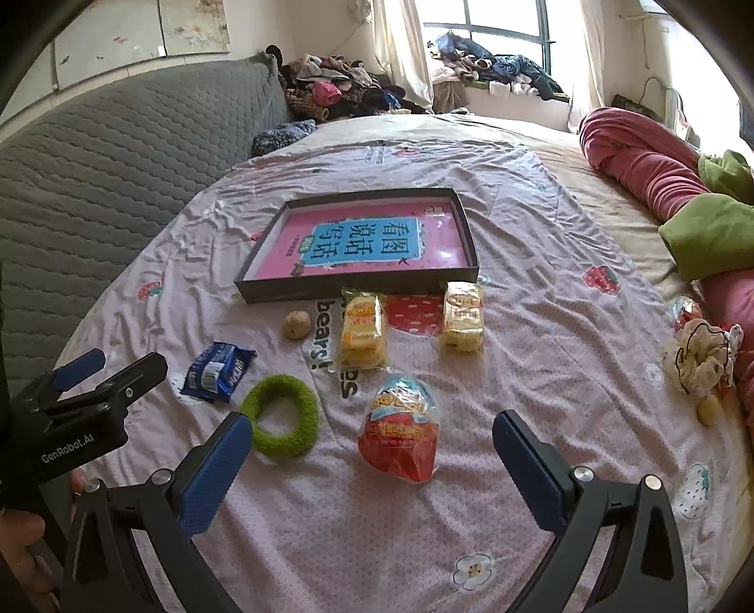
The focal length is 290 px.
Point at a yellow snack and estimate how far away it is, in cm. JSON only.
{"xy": [462, 309], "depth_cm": 26.7}
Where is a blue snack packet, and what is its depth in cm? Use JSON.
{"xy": [216, 373], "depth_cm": 25.3}
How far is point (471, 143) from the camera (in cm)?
72.3
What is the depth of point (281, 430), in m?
0.226
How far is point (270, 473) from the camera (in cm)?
20.0
